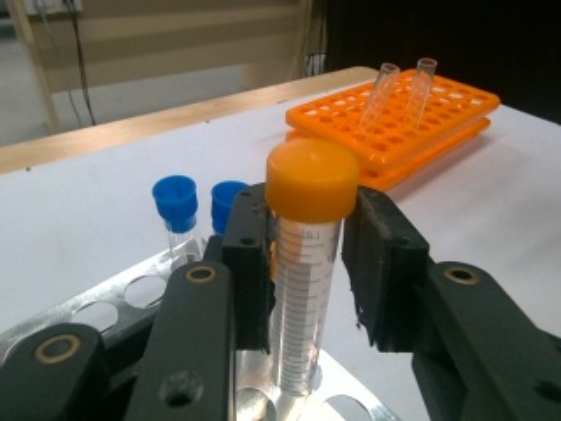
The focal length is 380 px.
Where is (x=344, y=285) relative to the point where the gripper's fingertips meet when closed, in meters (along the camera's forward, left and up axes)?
(0.162, -0.039, -0.051)

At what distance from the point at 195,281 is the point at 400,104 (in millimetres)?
398

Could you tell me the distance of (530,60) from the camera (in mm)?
1040

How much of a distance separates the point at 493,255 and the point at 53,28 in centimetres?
150.0

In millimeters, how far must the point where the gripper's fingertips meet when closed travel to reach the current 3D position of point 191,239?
62

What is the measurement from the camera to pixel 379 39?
1.44m

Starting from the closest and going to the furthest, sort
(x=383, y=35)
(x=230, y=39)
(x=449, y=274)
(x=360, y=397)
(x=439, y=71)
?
(x=449, y=274), (x=360, y=397), (x=439, y=71), (x=383, y=35), (x=230, y=39)

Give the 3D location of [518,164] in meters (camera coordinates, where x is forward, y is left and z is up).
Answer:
(0.426, -0.262, 0.051)

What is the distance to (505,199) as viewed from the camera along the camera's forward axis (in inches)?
14.62

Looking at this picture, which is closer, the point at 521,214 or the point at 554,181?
the point at 521,214

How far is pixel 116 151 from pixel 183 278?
0.37 meters

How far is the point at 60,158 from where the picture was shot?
1.366 ft

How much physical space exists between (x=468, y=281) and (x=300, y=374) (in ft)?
0.23

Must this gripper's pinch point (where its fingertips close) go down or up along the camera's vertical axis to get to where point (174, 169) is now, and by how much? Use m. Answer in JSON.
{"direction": "up", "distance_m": 0.043}

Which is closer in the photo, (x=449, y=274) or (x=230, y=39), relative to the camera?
(x=449, y=274)

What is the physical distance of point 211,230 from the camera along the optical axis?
308mm

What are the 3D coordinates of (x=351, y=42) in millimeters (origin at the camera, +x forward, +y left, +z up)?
(1480, -274, 649)

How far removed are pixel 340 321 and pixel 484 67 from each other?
1.18 m

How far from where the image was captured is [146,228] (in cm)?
30.5

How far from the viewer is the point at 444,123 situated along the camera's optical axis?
1.268 ft

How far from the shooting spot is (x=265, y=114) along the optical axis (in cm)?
49.1

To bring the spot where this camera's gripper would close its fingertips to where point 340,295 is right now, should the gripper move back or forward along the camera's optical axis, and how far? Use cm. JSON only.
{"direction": "forward", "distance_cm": 15.4}

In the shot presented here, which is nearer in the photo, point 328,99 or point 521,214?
point 521,214

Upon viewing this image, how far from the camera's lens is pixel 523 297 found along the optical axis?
0.904ft

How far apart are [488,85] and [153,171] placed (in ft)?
3.71

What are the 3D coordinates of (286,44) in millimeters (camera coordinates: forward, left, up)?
(1843, -28, 803)

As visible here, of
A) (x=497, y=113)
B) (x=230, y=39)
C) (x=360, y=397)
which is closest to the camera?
(x=360, y=397)
